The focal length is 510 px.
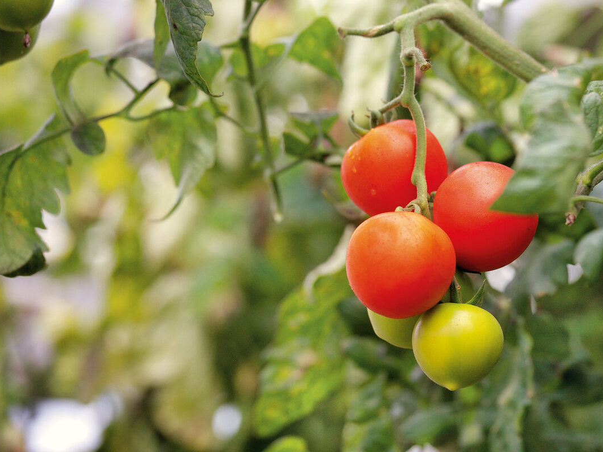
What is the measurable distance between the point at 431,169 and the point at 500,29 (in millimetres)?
394

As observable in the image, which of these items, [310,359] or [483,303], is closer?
[483,303]

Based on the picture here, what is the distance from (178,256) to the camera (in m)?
1.16

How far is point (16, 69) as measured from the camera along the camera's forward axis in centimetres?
138

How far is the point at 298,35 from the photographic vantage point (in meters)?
0.42

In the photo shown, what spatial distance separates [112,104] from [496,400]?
1.08 m

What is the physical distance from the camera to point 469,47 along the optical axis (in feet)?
1.49

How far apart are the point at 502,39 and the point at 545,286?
19 cm

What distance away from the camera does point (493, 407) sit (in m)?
0.42

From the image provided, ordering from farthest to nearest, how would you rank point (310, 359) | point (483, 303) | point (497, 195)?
point (310, 359), point (483, 303), point (497, 195)

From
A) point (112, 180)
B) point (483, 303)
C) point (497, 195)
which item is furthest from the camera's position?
point (112, 180)

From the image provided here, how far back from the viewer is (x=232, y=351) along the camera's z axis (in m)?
1.04

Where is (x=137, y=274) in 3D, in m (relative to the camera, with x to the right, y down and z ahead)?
(-0.39, 0.11, 1.21)

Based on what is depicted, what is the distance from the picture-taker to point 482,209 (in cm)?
24

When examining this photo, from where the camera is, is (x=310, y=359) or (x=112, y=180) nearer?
(x=310, y=359)

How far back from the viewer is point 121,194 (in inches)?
49.8

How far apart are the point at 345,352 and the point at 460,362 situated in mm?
246

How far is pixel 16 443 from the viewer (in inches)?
50.0

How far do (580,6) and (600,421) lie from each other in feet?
2.24

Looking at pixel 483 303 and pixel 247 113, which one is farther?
pixel 247 113

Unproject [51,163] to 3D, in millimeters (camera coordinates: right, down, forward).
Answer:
(-184, -46, 378)

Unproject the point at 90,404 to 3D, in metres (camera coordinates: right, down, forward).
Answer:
(-0.48, 0.41, 1.17)

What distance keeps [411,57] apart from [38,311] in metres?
1.53
